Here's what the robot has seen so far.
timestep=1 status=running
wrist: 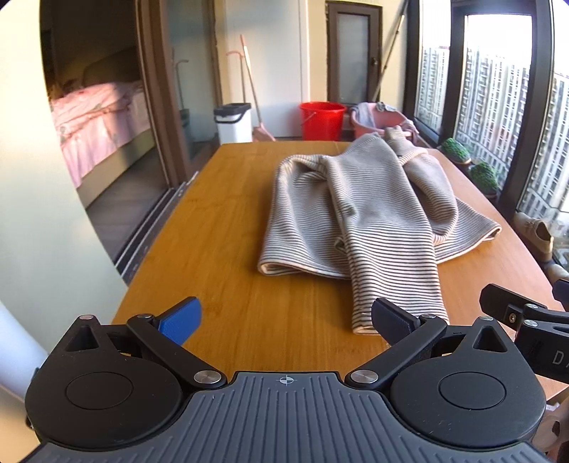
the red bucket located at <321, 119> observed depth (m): 1.662
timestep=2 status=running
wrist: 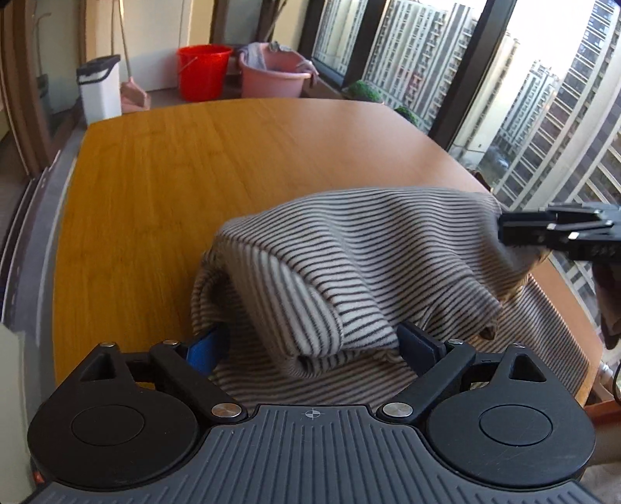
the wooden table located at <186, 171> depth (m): 0.346
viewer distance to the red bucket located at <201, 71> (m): 1.345
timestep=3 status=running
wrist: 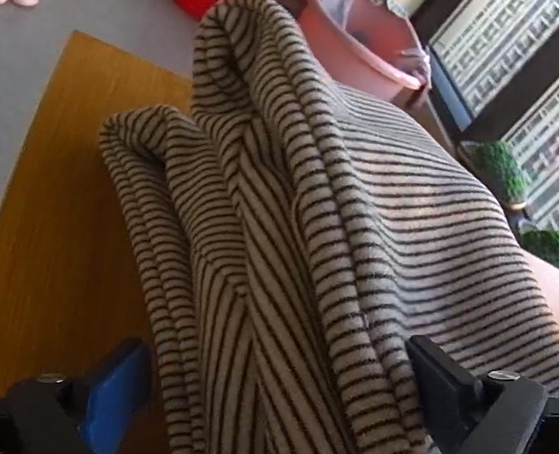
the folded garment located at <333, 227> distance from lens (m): 0.127
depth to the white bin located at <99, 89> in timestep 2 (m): 0.897
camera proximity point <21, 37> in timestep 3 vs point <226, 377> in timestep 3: point <226, 377> in timestep 3
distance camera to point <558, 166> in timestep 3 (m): 1.301
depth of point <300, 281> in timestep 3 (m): 0.132
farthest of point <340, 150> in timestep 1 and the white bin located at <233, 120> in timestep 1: white bin located at <233, 120> in timestep 1
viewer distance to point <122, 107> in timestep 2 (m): 1.250
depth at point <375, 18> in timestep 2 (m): 1.194
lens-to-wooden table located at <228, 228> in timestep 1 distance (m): 0.340
